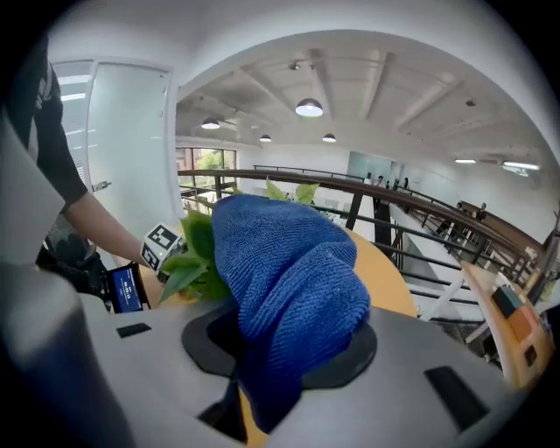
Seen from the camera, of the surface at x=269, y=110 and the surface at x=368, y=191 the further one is the surface at x=269, y=110.
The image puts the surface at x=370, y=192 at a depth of 29 inches.
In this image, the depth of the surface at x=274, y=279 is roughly 3 inches.
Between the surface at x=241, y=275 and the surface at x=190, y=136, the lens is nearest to the surface at x=241, y=275.
